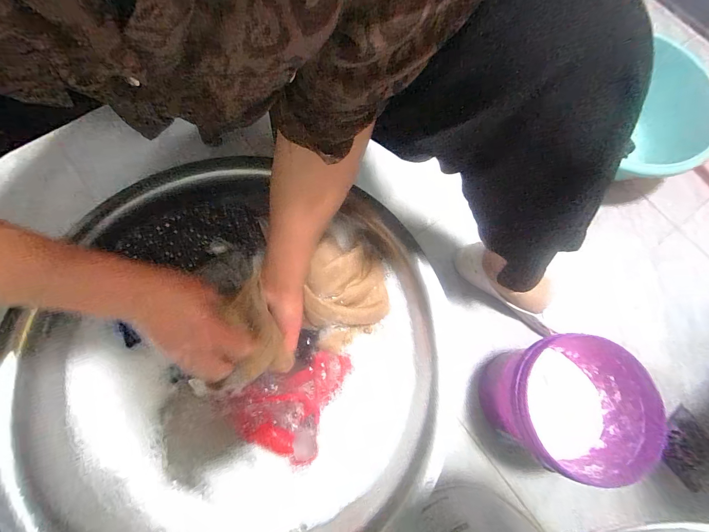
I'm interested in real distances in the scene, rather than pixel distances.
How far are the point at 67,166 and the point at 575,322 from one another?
42.47 inches

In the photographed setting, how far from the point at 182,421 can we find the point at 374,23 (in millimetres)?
513

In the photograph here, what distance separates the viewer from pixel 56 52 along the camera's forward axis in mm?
174

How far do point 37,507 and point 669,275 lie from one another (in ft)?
3.392

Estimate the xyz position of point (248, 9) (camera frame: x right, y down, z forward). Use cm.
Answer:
(-5.3, -12.9, 16.8)

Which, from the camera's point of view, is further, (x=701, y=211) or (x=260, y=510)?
(x=701, y=211)

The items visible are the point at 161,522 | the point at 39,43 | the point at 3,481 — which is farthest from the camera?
the point at 161,522

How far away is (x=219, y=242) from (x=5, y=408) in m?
0.300

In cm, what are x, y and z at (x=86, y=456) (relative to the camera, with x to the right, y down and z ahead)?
(-34.5, 24.4, 43.1)

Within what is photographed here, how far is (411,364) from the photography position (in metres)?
0.495

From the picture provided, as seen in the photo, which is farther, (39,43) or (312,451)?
(312,451)

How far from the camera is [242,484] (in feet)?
1.458

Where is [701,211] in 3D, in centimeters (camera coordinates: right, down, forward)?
(73.0, -11.5, 70.7)

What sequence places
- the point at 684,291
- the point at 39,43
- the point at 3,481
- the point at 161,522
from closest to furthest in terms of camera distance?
the point at 39,43 → the point at 3,481 → the point at 161,522 → the point at 684,291

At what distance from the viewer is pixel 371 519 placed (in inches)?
15.80

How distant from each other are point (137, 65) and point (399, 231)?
36.0 cm

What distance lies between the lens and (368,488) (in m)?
0.444

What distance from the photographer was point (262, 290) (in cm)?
47.2

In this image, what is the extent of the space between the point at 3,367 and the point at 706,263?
1.145m

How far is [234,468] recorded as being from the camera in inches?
17.77

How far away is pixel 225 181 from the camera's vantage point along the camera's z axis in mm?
466

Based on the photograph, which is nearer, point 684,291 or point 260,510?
point 260,510

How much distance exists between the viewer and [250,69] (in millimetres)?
206
